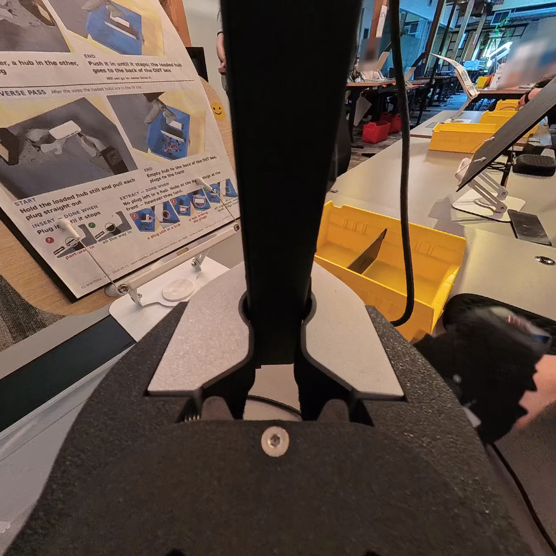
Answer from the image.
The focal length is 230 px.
the surface at (246, 446)-the surface at (67, 9) closer to camera ... The surface at (246, 446).
the surface at (78, 383)/the surface at (494, 67) farther from lens ... The surface at (494, 67).
closest between the surface at (417, 204) and the surface at (553, 499) ... The surface at (553, 499).
depth at the surface at (425, 58) ... 468.6cm.
